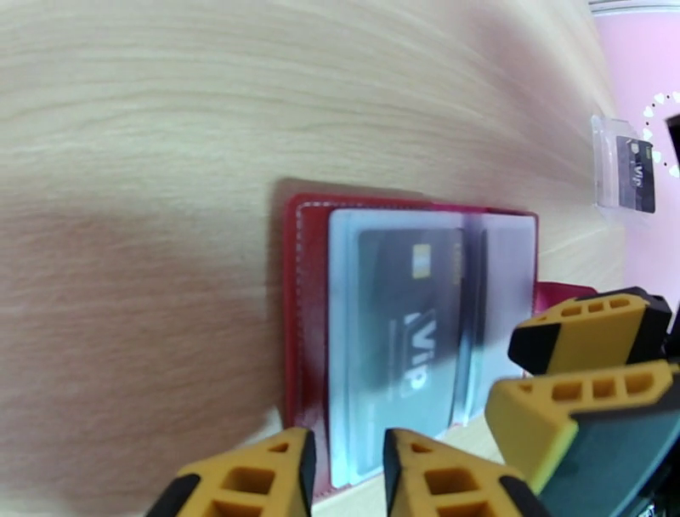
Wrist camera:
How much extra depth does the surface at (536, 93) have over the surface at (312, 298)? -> roughly 92 millimetres
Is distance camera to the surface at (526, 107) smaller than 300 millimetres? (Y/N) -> Y
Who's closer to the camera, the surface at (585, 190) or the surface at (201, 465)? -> the surface at (201, 465)
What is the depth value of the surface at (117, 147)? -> roughly 67 millimetres
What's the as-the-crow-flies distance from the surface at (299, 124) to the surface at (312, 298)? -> roughly 49 millimetres
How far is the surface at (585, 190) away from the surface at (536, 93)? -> roughly 125 millimetres
